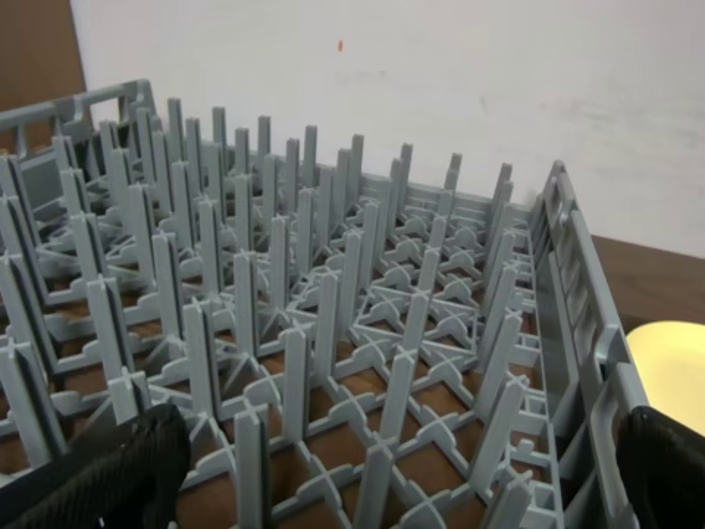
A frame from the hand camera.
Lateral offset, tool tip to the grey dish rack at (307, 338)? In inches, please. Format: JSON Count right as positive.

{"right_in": -1.7}

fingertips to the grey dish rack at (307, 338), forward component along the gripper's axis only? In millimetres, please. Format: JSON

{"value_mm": 120}

